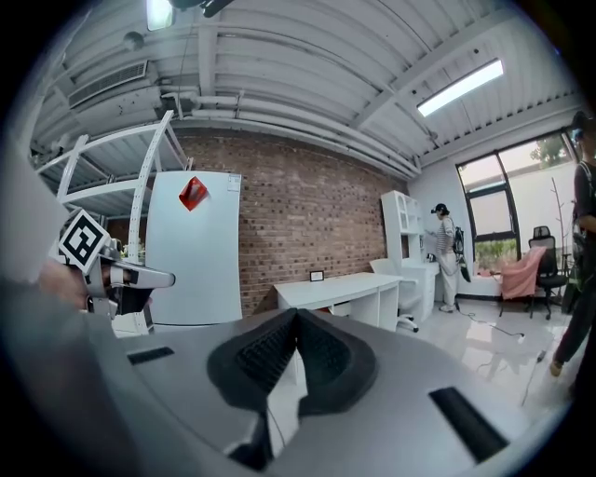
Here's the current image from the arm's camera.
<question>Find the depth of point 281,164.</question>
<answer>The camera is 152.9 cm from point 281,164.</answer>
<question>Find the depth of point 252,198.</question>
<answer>The camera is 137.1 cm from point 252,198.</answer>
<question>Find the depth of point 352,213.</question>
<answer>The camera is 185.3 cm from point 352,213.</answer>
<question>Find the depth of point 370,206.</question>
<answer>The camera is 202.0 cm from point 370,206.</answer>
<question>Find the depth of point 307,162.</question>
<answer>The camera is 166.8 cm from point 307,162.</answer>
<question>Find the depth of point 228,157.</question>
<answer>The camera is 130.7 cm from point 228,157.</answer>
